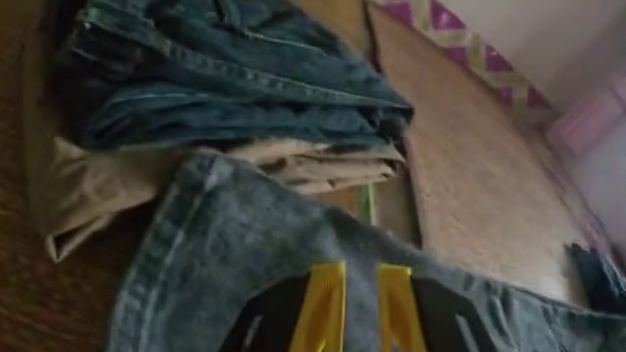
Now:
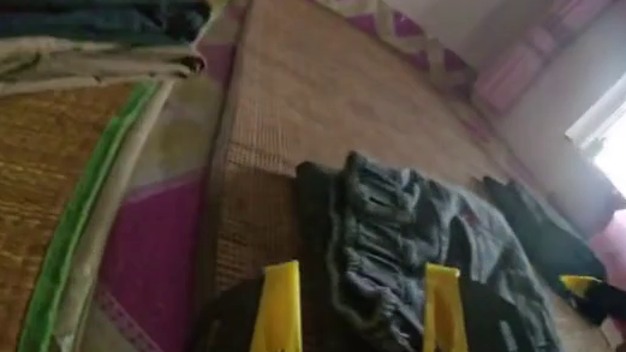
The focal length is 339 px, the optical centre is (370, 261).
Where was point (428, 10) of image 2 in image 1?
[520, 48]
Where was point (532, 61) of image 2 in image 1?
[613, 109]
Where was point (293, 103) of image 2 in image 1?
[454, 192]
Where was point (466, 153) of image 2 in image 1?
[557, 214]
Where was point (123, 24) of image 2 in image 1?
[347, 125]
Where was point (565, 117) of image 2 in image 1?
out of view
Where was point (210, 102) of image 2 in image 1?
[402, 199]
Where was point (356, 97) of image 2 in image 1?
[483, 169]
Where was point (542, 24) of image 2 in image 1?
out of view
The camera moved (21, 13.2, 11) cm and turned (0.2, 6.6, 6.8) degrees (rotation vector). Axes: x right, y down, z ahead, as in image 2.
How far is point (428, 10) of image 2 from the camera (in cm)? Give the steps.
Match in image 1: (520, 48)
Lens distortion: too large to triangulate
Depth by eye ≈ 179.2 cm
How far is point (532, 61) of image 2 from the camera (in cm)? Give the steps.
Match in image 1: (613, 109)
Lens distortion: too large to triangulate
Depth by eye ≈ 185.2 cm
